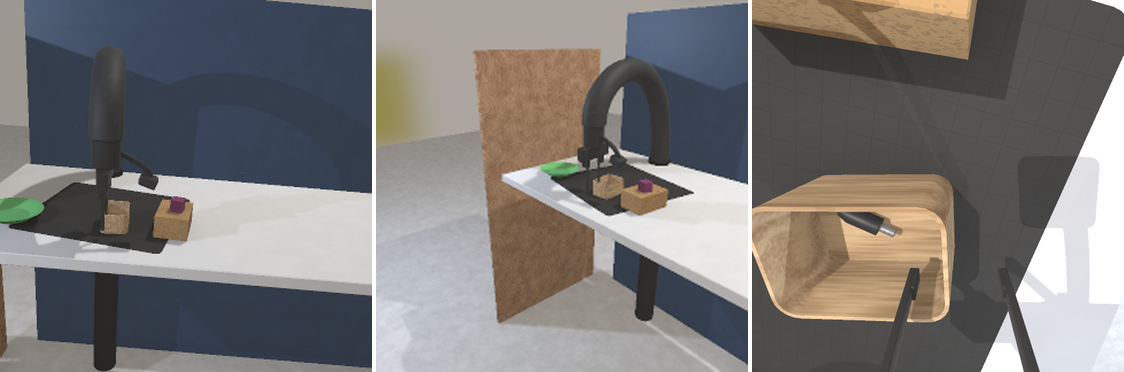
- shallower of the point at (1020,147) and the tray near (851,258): the point at (1020,147)
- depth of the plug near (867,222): 14 cm
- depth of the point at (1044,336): 17 cm
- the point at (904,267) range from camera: 15 cm
